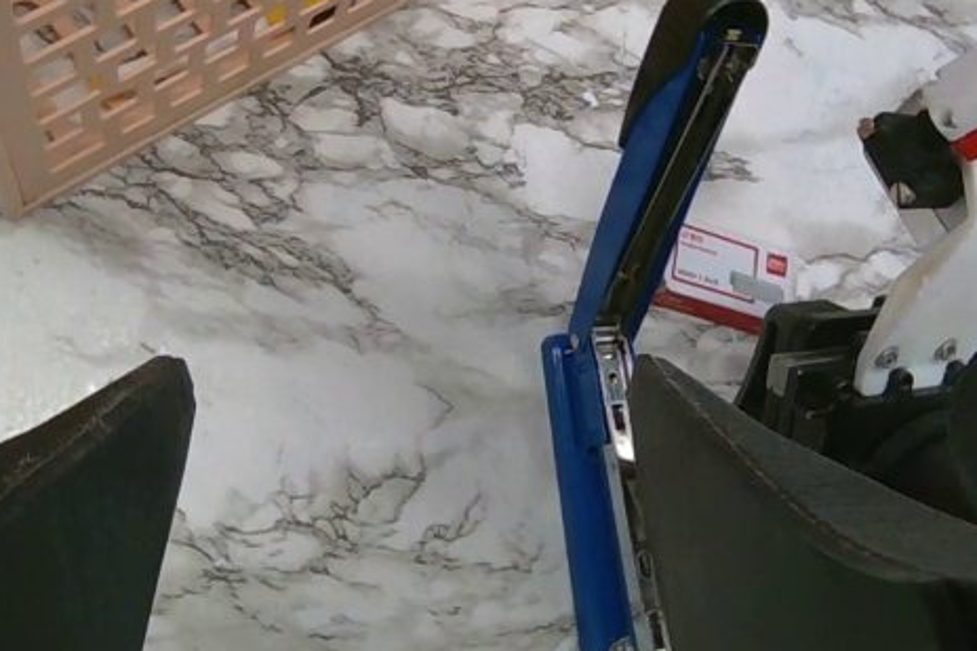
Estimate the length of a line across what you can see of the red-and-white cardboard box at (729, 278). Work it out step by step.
True size ≈ 4.0 cm
Edges: (716, 323), (741, 238)
Size in the image = √((741 - 716)² + (323 - 238)²) = 89 px
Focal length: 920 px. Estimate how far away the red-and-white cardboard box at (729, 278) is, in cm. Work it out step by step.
Distance = focal length × true size / size in the image = 920 × 4.0 / 89 = 41.3 cm
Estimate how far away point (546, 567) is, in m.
0.355
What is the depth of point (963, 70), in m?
0.201
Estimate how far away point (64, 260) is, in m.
0.328
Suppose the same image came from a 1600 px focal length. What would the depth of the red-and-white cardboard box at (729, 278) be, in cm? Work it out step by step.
Distance = focal length × true size / size in the image = 1600 × 4.0 / 89 = 71.9 cm
